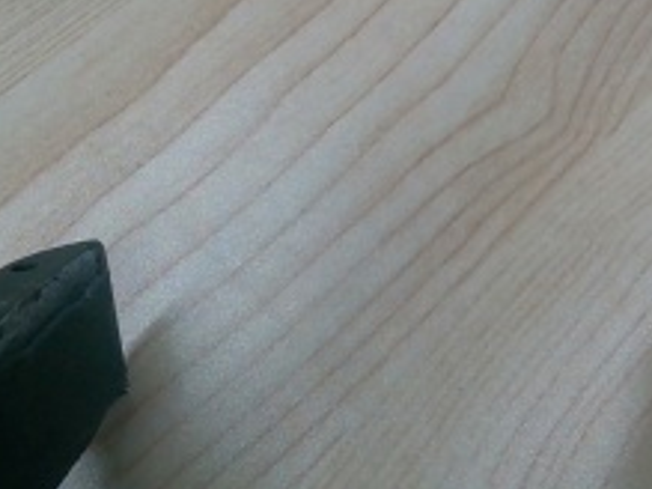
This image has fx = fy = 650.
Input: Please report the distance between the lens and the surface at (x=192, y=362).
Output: The photo places the surface at (x=192, y=362) at a depth of 9.8 centimeters.
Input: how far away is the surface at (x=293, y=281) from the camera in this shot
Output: Relative to the camera, the surface at (x=293, y=281) sits at a depth of 10.3 centimeters.
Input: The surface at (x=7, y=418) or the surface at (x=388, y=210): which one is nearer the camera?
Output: Of the surface at (x=7, y=418) and the surface at (x=388, y=210), nearest the camera position is the surface at (x=7, y=418).
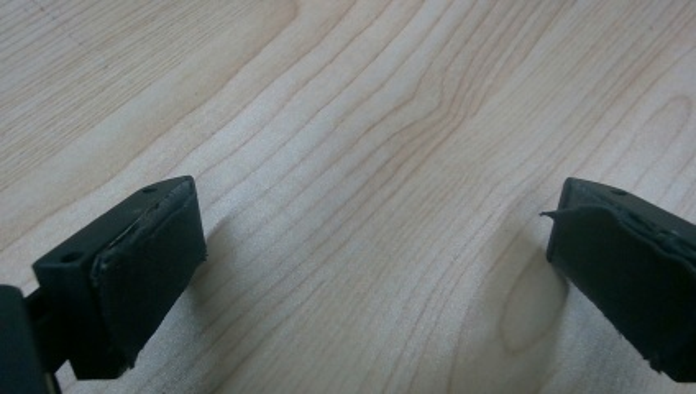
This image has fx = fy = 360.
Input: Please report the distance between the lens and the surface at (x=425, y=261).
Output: The photo places the surface at (x=425, y=261) at a depth of 9.5 centimeters.
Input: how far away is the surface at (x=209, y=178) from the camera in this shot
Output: Relative to the camera, the surface at (x=209, y=178) sits at a depth of 10.4 centimeters.
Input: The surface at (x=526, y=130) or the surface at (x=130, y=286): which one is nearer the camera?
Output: Of the surface at (x=526, y=130) and the surface at (x=130, y=286), nearest the camera position is the surface at (x=130, y=286).
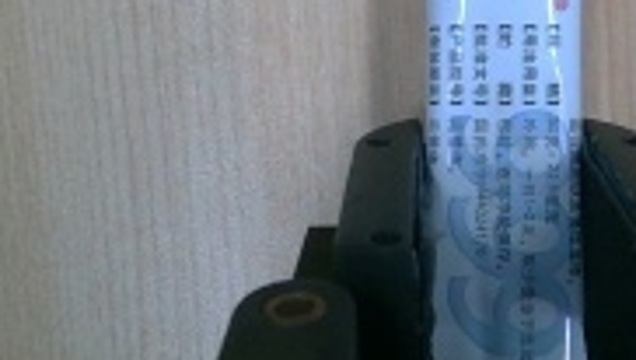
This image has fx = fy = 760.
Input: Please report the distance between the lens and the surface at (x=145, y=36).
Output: The photo places the surface at (x=145, y=36) at a depth of 12.1 centimeters.
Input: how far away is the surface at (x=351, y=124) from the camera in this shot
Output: Relative to the camera, the surface at (x=351, y=124) sits at a depth of 11.7 centimeters.
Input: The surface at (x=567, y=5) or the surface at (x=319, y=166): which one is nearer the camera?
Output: Of the surface at (x=567, y=5) and the surface at (x=319, y=166), nearest the camera position is the surface at (x=567, y=5).
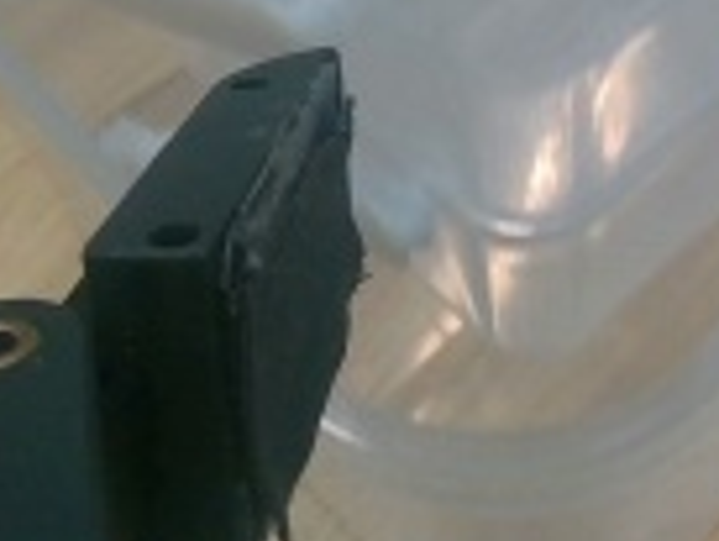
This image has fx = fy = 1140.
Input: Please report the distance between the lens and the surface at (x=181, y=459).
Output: The photo places the surface at (x=181, y=459) at a depth of 8.0 centimeters.
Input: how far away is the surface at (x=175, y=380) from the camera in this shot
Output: Relative to the camera, the surface at (x=175, y=380) sits at a depth of 7.9 centimeters.
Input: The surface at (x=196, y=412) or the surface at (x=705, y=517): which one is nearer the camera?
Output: Of the surface at (x=196, y=412) and the surface at (x=705, y=517), nearest the camera position is the surface at (x=196, y=412).
